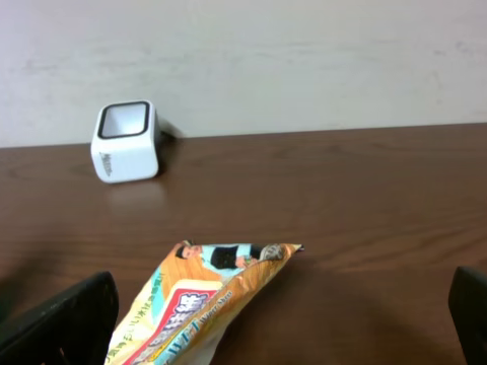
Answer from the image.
What lateral offset do the fingertips have to make up to be aligned with the yellow packet? -> 53 millimetres to the left
